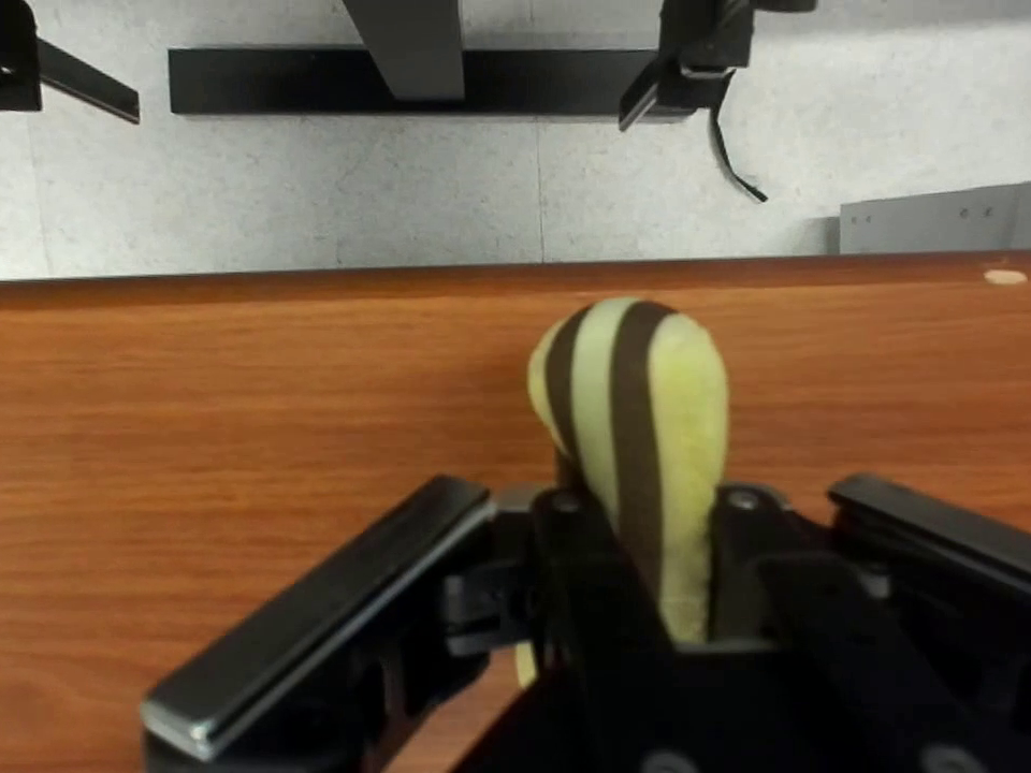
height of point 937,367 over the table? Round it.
About 0 inches
